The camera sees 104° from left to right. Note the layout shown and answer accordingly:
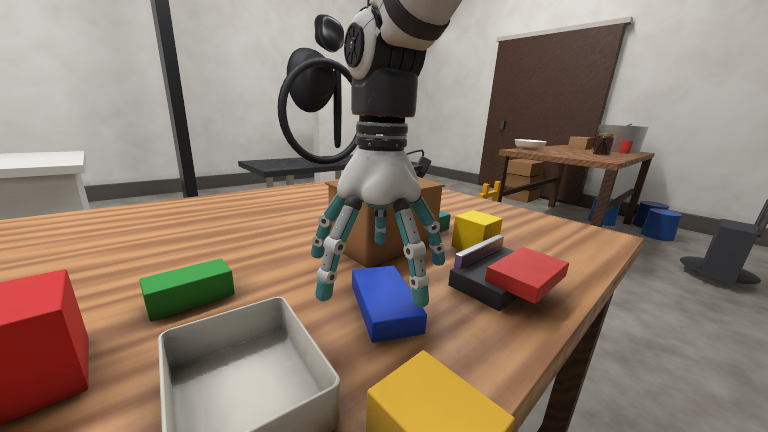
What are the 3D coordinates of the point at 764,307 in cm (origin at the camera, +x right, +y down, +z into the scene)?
(257.8, 62.0, 203.8)

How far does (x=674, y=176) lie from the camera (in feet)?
11.841

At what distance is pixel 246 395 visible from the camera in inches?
11.09

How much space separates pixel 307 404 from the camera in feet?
0.747

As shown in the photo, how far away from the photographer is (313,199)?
93.7 cm

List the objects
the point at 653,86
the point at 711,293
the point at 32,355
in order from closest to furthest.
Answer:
1. the point at 32,355
2. the point at 711,293
3. the point at 653,86

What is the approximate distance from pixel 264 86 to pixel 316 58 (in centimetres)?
240.9

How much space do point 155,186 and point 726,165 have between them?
22.012 feet

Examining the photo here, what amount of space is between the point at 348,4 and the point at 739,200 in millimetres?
5853

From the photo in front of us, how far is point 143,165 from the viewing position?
12.353 ft

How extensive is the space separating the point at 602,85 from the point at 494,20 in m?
2.026

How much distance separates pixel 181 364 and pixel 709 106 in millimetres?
5014

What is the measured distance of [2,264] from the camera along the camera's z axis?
48.7 centimetres

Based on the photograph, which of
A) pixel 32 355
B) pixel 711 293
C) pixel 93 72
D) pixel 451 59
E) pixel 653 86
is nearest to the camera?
pixel 32 355

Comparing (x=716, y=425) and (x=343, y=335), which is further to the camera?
(x=716, y=425)

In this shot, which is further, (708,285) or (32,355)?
(708,285)

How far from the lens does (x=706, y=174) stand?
341.4cm

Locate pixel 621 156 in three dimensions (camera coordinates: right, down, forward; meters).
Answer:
(2.248, -0.563, 2.847)

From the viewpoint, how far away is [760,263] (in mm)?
2731

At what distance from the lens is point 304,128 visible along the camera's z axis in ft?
16.658

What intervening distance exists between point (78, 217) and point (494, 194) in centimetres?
259.5

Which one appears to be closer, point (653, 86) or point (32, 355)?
point (32, 355)

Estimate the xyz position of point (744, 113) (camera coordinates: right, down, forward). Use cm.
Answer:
(375.9, -106.9, 313.7)
